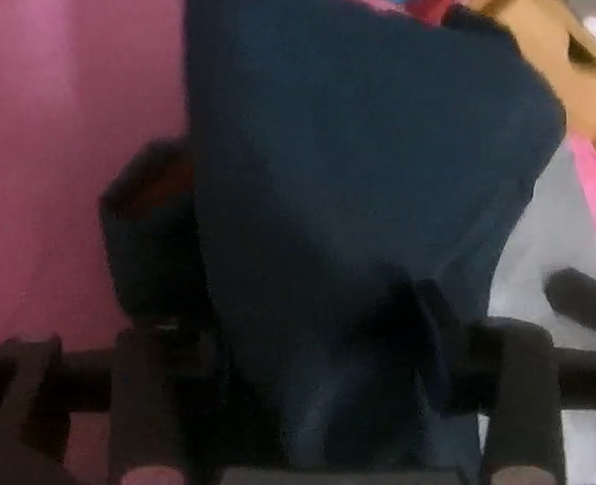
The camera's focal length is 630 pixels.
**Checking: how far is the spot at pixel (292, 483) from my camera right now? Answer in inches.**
2.5

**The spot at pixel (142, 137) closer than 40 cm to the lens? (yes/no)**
Yes

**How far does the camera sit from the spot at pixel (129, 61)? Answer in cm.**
22.6

